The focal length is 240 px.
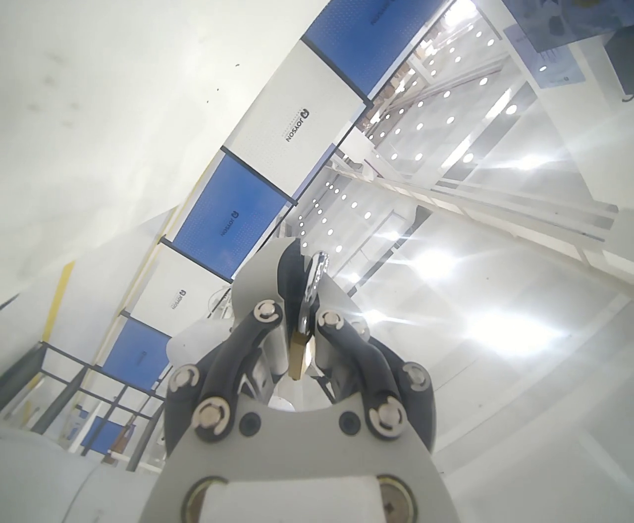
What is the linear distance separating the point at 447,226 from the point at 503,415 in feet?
11.715

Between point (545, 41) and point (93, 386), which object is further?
point (93, 386)

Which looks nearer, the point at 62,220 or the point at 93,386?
the point at 62,220

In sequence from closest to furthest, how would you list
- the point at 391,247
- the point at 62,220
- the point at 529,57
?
1. the point at 62,220
2. the point at 529,57
3. the point at 391,247

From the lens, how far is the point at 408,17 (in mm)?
2258

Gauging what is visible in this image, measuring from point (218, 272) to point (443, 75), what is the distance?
19.570ft

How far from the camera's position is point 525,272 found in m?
3.736

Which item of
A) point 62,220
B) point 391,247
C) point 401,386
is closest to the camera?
point 401,386

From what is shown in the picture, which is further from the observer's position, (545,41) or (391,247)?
(391,247)

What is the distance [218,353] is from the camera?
0.259 ft

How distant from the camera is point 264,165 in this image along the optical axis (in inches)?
110.12

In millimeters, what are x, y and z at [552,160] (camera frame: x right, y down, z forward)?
(3490, -1440, 3103)

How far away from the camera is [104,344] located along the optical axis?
370.8 cm

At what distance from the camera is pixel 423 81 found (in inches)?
203.68

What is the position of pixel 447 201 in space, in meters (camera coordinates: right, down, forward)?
(2.594, -1.112, 4.329)

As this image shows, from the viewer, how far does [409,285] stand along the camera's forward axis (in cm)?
500.6

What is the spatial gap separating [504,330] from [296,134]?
173.78 inches

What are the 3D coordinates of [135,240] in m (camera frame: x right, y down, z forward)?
(-1.790, -0.217, 2.409)

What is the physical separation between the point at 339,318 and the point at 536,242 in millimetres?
5106

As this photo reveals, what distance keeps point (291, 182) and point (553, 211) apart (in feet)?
12.058

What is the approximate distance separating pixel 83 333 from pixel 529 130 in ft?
21.888

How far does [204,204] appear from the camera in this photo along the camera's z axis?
2.948 meters

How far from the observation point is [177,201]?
56.8 centimetres
